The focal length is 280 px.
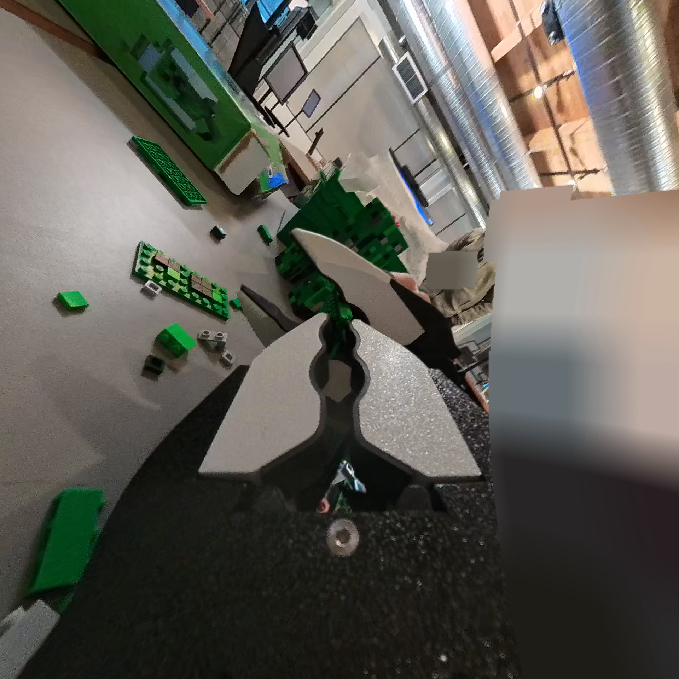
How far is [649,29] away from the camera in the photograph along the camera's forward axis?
5.645ft

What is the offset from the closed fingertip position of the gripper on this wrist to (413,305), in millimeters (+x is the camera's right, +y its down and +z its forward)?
(42, -10, 16)

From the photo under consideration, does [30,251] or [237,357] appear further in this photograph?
[237,357]

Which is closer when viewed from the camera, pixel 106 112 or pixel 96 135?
pixel 96 135

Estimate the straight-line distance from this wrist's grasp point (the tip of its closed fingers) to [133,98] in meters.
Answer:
0.36

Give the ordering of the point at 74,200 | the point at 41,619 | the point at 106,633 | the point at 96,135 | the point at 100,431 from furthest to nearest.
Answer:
the point at 96,135 > the point at 74,200 > the point at 100,431 > the point at 41,619 > the point at 106,633

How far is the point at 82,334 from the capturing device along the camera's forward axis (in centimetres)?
12.3

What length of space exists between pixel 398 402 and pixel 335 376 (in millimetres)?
98

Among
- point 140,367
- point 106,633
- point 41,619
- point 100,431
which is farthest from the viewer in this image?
point 140,367

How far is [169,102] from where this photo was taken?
0.32 m

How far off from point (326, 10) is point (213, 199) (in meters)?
7.24

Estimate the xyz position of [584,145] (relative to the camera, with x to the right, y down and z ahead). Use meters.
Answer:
(2.956, -2.334, 3.433)

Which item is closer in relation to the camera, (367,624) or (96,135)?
(367,624)

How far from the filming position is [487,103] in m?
3.76

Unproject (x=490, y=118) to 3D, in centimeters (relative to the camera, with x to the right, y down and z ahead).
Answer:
(204.1, -298.9, 385.6)

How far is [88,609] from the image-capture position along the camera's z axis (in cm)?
4.4

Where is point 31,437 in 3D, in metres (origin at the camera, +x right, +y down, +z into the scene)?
(-0.099, 0.032, 0.092)

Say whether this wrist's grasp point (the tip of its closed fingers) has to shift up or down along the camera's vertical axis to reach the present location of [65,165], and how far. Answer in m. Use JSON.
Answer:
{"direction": "up", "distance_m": 0.094}

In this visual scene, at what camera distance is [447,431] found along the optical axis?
7.3 centimetres

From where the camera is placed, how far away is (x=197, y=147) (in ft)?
1.11

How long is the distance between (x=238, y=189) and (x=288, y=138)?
5535 millimetres

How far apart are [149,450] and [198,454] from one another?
0.07 meters

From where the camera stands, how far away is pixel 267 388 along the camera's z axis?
8.6cm

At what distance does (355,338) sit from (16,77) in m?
0.27

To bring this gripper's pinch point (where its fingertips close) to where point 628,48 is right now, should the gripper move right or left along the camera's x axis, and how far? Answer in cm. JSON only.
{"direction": "right", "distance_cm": 181.3}

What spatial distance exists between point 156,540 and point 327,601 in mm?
33

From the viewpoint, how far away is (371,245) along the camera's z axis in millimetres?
323
